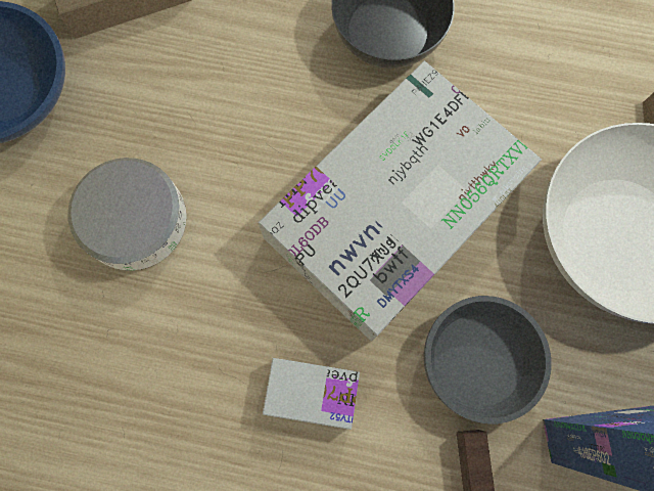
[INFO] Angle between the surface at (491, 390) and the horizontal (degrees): 0 degrees
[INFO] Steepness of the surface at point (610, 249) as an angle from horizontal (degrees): 0 degrees
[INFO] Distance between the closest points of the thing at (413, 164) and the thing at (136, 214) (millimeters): 64 millimetres
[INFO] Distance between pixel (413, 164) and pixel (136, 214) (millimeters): 213 millimetres
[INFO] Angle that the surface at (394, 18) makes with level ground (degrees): 0 degrees
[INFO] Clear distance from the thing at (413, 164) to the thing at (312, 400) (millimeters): 26 millimetres
